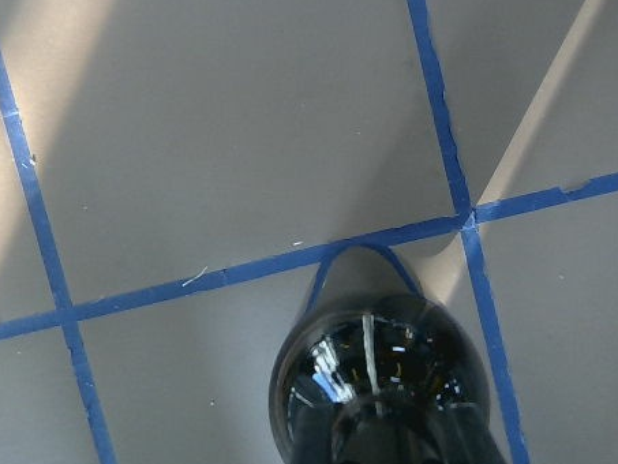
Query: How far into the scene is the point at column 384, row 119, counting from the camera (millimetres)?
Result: Depth: 348 millimetres.
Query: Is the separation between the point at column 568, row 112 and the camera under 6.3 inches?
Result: no
